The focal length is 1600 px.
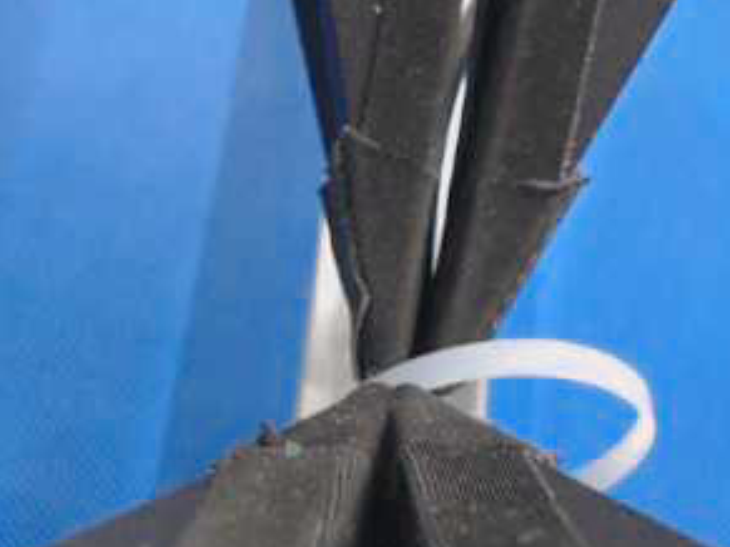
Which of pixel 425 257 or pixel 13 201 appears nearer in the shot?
pixel 425 257

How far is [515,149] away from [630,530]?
8.3 centimetres

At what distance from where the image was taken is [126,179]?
0.301m

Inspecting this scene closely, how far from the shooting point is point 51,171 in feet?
0.987

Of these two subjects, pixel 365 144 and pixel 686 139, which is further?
pixel 686 139

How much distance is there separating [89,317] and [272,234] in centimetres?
3.7

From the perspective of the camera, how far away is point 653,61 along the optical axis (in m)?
0.329

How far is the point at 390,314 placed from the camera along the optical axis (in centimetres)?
18.4

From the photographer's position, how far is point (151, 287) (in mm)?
286

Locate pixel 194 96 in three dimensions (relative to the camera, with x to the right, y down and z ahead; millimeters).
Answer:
(-33, -35, 316)

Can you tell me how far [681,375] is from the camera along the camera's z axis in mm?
281

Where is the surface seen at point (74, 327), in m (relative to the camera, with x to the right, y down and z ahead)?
(-0.051, 0.009, 0.279)

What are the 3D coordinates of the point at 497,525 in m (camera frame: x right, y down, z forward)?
(0.008, 0.016, 0.101)

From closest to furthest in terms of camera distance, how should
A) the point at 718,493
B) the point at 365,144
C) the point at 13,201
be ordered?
the point at 365,144 < the point at 718,493 < the point at 13,201

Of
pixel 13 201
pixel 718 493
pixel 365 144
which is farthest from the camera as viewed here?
pixel 13 201

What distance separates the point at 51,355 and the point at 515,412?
0.081 meters

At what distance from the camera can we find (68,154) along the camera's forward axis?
0.304 metres

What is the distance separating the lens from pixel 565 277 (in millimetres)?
293

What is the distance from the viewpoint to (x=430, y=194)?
18.0 cm

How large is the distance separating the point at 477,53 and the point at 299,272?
0.116 m

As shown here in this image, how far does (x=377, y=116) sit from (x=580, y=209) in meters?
0.134
